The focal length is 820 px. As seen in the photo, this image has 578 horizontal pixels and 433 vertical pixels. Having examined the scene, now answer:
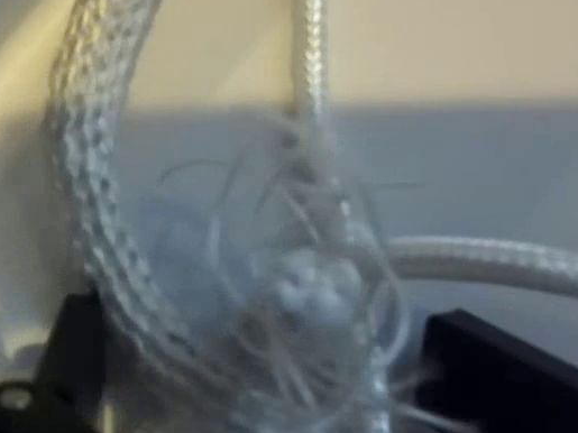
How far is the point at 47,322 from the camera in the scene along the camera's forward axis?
163mm

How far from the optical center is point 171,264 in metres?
0.161

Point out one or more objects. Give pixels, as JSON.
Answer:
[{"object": "thick off-white braided rope", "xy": [86, 92]}, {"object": "thin white cord", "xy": [313, 11]}]

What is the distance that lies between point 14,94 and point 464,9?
0.295 ft

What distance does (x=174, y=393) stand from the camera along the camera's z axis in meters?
0.155

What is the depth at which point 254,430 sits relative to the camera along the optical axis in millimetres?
150

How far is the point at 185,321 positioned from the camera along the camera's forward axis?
15.5cm

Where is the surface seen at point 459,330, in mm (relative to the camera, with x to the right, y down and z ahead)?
(28, 19, 147)

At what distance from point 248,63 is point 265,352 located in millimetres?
57

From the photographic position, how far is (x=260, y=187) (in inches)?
6.46

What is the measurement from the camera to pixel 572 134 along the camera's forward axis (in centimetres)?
17.2

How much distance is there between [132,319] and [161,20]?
0.197 feet

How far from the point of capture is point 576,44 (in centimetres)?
17.3

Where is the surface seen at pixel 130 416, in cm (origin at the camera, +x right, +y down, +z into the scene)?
(-3.1, 4.0, 16.1)

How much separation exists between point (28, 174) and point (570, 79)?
0.107m
